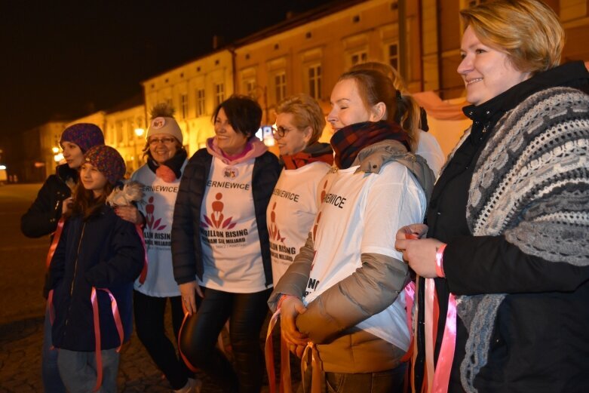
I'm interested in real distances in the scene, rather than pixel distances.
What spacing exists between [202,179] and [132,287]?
0.85 meters

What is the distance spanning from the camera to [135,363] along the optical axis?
455 centimetres

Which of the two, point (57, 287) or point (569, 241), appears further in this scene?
point (57, 287)

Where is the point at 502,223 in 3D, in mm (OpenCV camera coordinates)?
(560, 73, 1403)

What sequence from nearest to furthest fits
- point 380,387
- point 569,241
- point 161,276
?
1. point 569,241
2. point 380,387
3. point 161,276

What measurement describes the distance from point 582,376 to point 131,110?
45.3 meters

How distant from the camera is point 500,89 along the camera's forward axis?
1.57 meters

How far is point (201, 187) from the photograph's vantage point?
354cm

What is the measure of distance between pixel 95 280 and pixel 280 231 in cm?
113

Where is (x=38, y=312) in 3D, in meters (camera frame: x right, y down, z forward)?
(-3.03, 1.37, 6.15)

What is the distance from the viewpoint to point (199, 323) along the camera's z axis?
3.42m

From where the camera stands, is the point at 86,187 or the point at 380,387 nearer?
the point at 380,387

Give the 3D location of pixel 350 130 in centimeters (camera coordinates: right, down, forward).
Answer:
(23, -27, 215)

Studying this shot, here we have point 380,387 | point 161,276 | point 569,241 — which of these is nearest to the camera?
point 569,241

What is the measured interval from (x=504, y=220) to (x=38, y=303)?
6.58 meters

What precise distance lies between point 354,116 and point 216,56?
2810 cm

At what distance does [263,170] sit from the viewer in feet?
11.8

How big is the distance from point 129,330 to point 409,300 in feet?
6.34

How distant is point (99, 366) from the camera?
3.06 metres

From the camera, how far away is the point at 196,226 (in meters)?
3.51

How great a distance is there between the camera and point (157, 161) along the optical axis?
13.6 ft

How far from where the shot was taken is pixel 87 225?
3221 mm

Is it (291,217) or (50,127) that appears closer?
(291,217)
